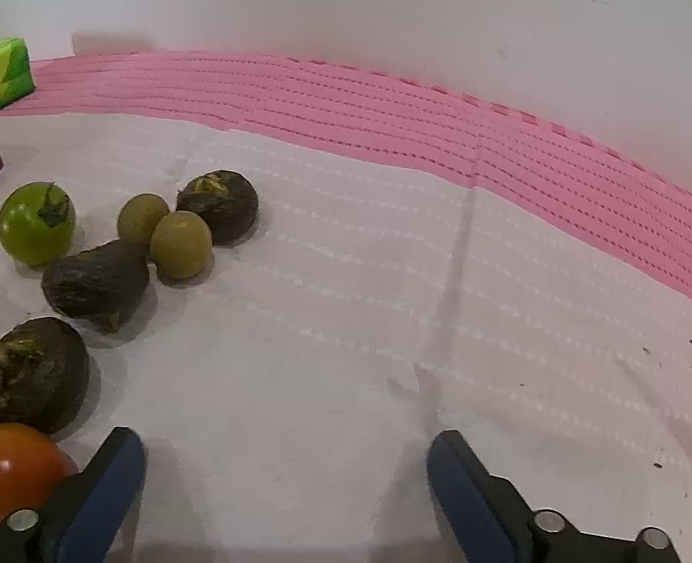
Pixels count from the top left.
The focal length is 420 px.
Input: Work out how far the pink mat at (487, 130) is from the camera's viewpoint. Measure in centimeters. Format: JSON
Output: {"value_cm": 27.4}
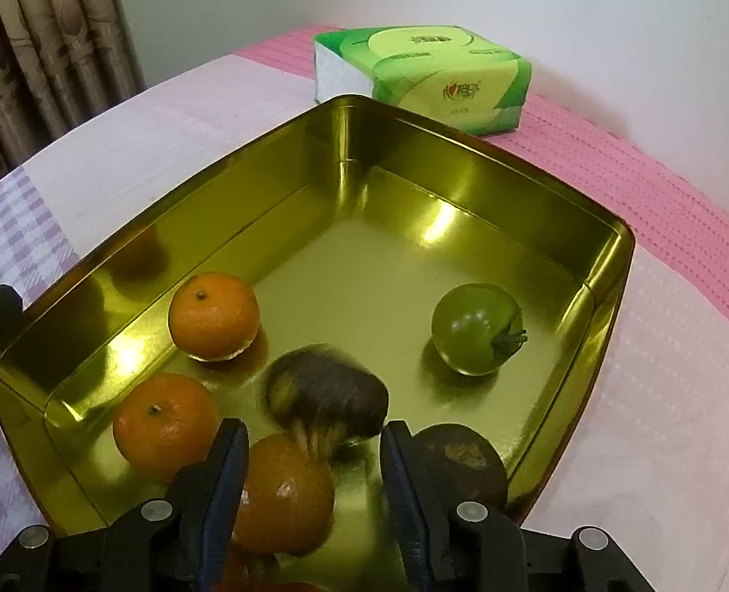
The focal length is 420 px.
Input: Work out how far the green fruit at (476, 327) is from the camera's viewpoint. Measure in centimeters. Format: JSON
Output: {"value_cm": 15.4}
